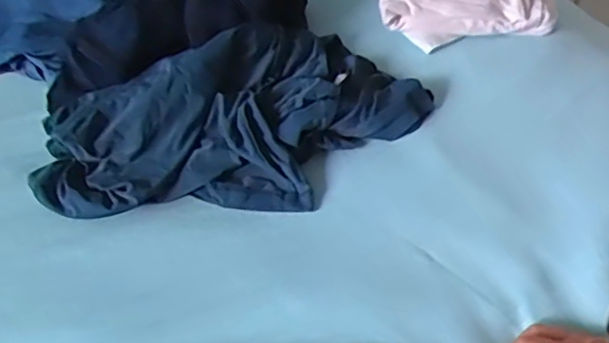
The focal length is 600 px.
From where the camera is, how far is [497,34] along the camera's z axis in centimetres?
59.1

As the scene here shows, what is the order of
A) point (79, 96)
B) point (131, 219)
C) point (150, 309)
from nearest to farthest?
point (150, 309)
point (131, 219)
point (79, 96)

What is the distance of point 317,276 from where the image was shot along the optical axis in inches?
17.48

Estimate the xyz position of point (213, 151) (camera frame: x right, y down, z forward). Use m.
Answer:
(-0.077, -0.017, 0.506)

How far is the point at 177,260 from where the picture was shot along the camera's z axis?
46.2 centimetres

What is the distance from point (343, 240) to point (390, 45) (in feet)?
0.82

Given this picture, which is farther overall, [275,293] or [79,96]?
[79,96]

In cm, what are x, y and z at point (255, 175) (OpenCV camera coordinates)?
(-4.2, 0.3, 50.9)

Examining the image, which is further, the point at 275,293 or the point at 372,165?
the point at 372,165

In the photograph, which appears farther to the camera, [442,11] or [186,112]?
[442,11]

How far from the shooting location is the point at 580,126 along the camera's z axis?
0.52 m

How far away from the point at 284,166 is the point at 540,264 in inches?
8.19

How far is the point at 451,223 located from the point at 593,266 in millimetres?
104

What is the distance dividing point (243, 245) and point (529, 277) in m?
0.21

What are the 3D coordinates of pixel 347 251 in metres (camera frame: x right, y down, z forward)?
(0.032, 0.061, 0.456)

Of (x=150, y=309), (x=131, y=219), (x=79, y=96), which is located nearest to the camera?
(x=150, y=309)

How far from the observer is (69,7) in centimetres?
67.2

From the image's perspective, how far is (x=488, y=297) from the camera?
1.405 ft

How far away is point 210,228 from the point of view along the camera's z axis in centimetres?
48.5

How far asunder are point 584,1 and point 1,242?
125.7 centimetres

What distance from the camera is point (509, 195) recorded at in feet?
1.56

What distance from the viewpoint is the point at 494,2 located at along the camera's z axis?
0.59m

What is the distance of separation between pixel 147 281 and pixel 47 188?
0.411 feet
